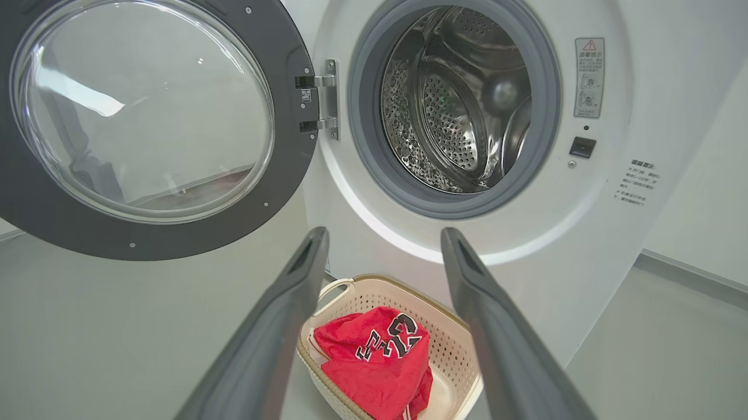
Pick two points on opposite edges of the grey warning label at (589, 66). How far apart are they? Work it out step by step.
Actual span ≈ 7.7 cm
Edge pixels: (589, 117), (590, 38)
Span in pixels = sqrt((590 - 589)^2 + (117 - 38)^2) = 79 px
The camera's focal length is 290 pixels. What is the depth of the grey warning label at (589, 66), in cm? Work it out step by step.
Distance from the camera = focal length * actual span / span in pixels = 290 * 7.7 / 79 = 28.3 cm
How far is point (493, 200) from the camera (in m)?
0.402
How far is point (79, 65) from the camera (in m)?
0.295
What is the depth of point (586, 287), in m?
0.357
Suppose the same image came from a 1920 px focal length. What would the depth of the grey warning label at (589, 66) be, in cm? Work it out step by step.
Distance from the camera = focal length * actual span / span in pixels = 1920 * 7.7 / 79 = 187.1 cm
